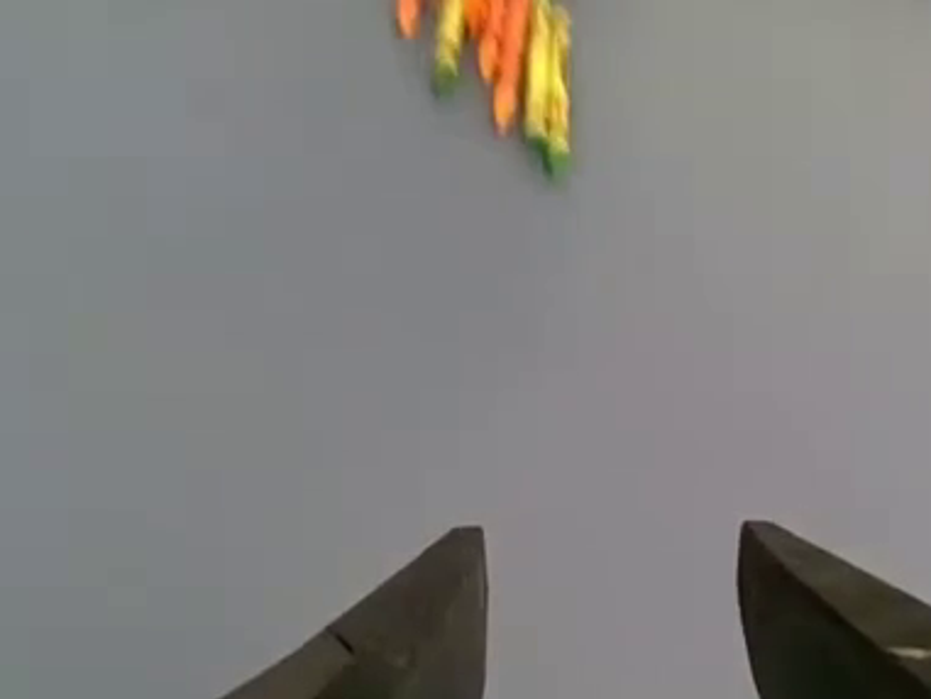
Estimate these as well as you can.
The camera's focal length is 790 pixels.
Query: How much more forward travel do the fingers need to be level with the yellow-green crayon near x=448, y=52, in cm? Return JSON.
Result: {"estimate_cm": 24.3}
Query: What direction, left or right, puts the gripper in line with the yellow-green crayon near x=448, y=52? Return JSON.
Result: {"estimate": "left"}
